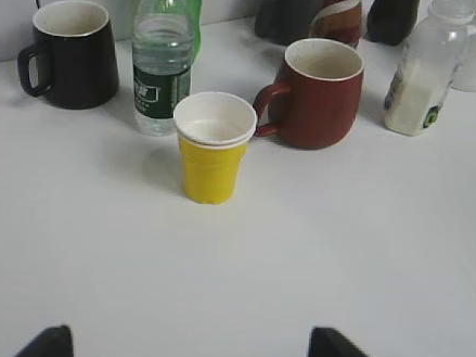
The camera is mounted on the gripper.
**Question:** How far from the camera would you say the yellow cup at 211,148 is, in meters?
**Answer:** 0.434 m

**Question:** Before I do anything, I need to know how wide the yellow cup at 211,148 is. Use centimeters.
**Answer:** 5.8 cm

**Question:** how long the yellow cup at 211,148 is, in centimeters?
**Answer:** 9.8 cm

